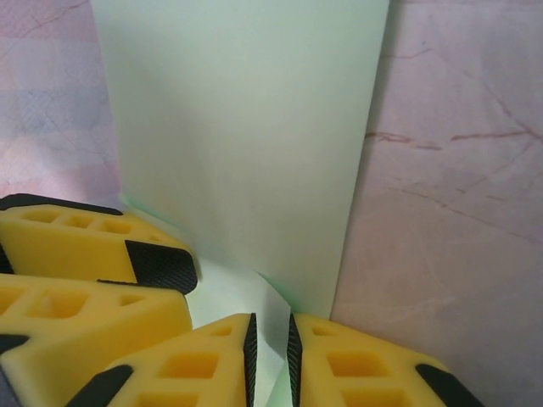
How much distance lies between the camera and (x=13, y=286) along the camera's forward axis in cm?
7.5

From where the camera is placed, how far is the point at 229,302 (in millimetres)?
109

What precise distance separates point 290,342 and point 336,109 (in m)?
0.061

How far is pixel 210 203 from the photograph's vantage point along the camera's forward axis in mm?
100

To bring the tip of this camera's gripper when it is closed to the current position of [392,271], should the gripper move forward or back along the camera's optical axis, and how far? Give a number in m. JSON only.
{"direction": "back", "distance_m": 0.023}

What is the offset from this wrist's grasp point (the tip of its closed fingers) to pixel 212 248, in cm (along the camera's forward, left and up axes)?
(1.4, 1.9, 2.1)

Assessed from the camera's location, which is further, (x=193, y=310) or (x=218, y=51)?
(x=193, y=310)

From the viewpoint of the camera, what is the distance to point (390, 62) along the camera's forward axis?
2.27 inches

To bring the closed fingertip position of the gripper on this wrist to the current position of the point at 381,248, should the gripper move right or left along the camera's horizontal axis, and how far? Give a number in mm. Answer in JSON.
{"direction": "right", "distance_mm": 22}

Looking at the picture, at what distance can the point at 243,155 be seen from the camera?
0.086 meters

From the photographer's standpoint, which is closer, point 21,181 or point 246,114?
point 246,114

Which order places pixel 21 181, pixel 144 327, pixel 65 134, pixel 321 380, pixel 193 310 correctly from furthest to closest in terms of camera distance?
1. pixel 21 181
2. pixel 65 134
3. pixel 193 310
4. pixel 144 327
5. pixel 321 380

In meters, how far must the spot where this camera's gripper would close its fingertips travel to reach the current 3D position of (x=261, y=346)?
0.016

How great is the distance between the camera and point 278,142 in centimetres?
7.8

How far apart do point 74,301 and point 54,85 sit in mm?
109

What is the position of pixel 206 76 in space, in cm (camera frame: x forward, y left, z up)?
(8.6, 1.6, 3.3)

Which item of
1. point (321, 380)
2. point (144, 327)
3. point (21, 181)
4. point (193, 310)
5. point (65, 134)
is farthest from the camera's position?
point (21, 181)

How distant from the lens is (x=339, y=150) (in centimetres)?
6.9

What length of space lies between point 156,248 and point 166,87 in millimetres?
51

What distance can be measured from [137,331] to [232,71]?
6.5cm

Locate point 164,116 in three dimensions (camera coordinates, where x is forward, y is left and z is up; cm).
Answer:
(10.2, 3.2, 2.7)

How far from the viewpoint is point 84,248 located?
0.105 metres

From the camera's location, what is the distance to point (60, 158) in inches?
6.45

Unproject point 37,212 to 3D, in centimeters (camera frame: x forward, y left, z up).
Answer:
(11.2, 7.8, -0.3)

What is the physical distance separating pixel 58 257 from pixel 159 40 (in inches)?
2.90

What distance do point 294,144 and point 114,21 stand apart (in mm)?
75
